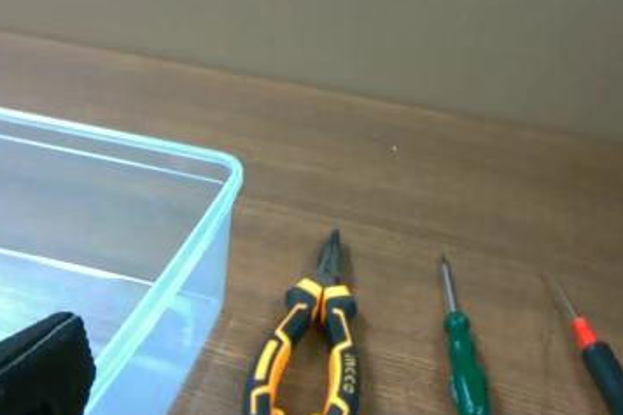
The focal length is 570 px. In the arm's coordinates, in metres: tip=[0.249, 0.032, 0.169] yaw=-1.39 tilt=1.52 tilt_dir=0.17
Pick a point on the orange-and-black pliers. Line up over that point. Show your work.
Orange-and-black pliers: at (321, 302)
Spot straight below the gripper: below the picture
Gap right in the picture ≈ -0.008 m
Gap up in the picture ≈ 0.183 m
Picture right, in the arm's axes = (cos(yaw), sin(yaw)) = (cos(-1.39), sin(-1.39)) = (0.180, -0.984)
Picture up, in the arm's axes = (-sin(yaw), cos(yaw)) = (0.984, 0.180)
Move = gap right × picture right + gap up × picture up = -0.008 × (0.180, -0.984) + 0.183 × (0.984, 0.180) = (0.179, 0.041) m
Goal = tip + move = (0.249, 0.032) + (0.179, 0.041) = (0.428, 0.073) m
Distance to move = √(0.179² + 0.041²) = 0.184 m
Lined up already (within 0.02 m)? 0.184 ≥ 0.02, so no
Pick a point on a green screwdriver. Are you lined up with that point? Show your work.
Green screwdriver: at (468, 375)
Spot straight below the gripper: below the picture
Gap right in the picture ≈ 0.072 m
Gap up in the picture ≈ 0.136 m
Picture right, in the arm's axes = (cos(yaw), sin(yaw)) = (cos(-1.39), sin(-1.39)) = (0.180, -0.984)
Picture up, in the arm's axes = (-sin(yaw), cos(yaw)) = (0.984, 0.180)
Move = gap right × picture right + gap up × picture up = 0.072 × (0.180, -0.984) + 0.136 × (0.984, 0.180) = (0.147, -0.046) m
Goal = tip + move = (0.249, 0.032) + (0.147, -0.046) = (0.396, -0.014) m
Distance to move = √(0.147² + (-0.046)²) = 0.154 m
Lined up (within 0.02 m)? 0.154 ≥ 0.02, so no
